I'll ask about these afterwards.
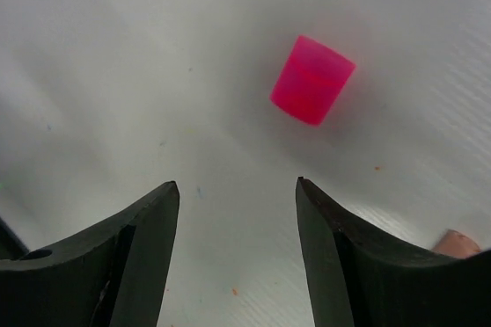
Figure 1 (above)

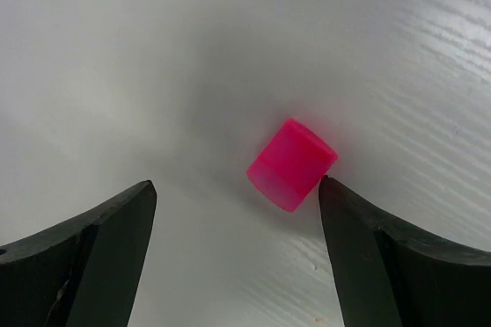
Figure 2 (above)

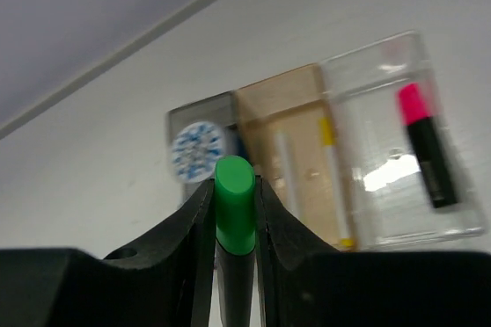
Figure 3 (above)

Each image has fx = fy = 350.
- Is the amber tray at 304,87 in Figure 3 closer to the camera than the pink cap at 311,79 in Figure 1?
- no
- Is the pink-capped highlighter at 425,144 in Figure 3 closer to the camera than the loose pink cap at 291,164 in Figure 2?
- no
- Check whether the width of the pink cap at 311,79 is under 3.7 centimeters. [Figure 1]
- yes
